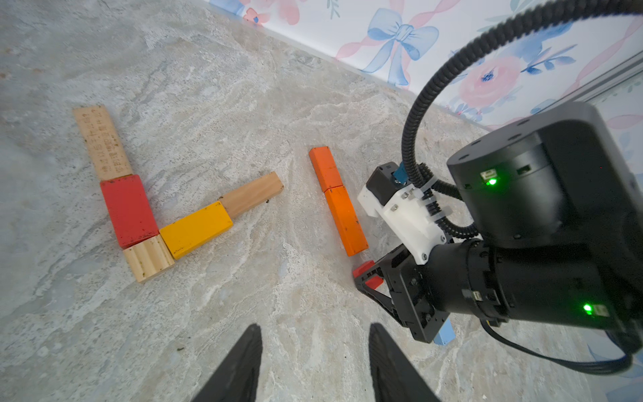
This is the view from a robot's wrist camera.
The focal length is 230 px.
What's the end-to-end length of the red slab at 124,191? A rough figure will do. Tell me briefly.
It's 6 cm long.
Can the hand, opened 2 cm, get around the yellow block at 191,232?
nope
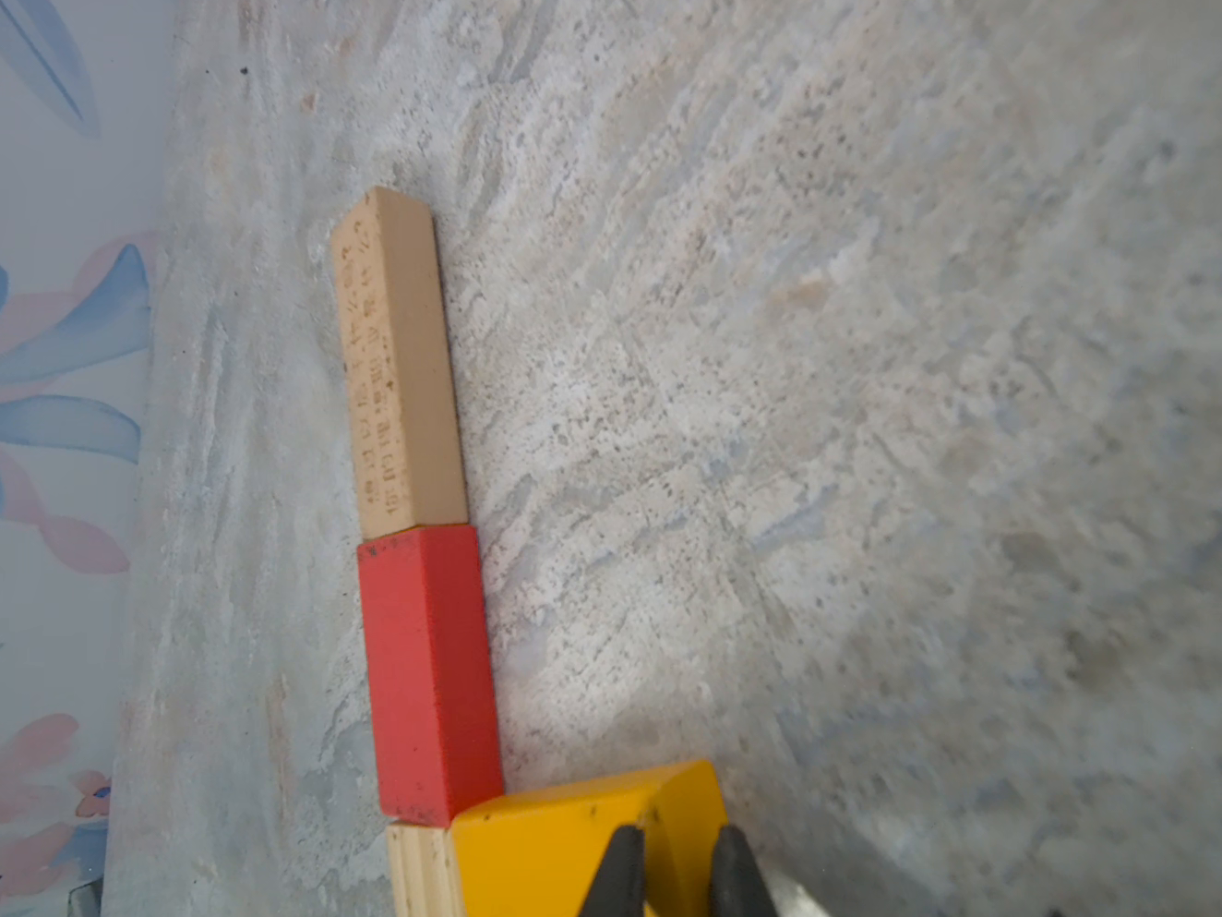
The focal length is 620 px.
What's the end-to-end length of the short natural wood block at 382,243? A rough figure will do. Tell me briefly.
It's 7 cm long.
